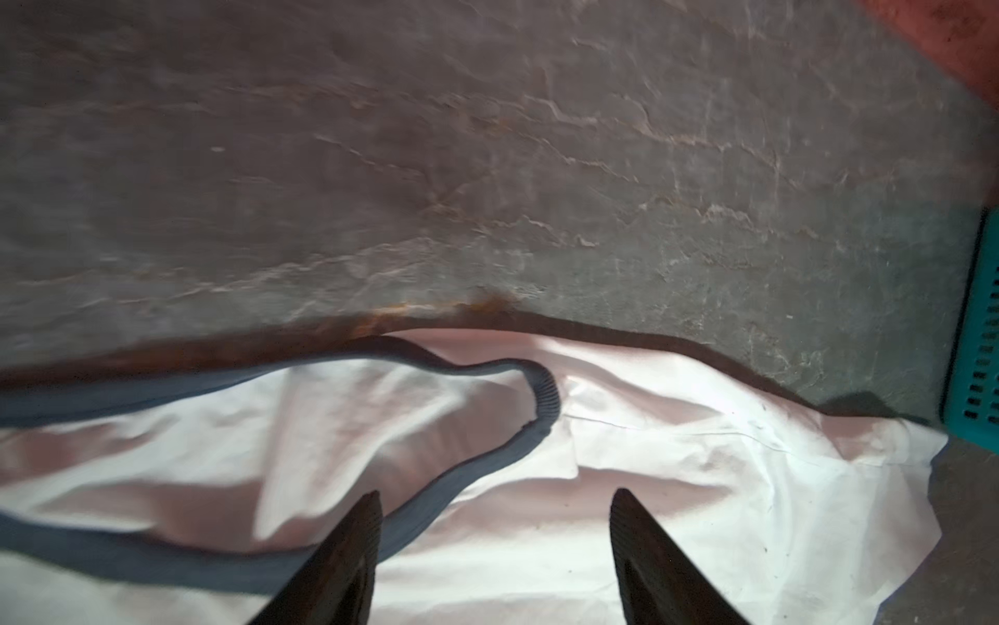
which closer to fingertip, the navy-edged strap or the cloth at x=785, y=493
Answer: navy-edged strap
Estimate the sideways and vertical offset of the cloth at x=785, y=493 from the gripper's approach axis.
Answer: right: 21.7 cm, then down: 14.1 cm
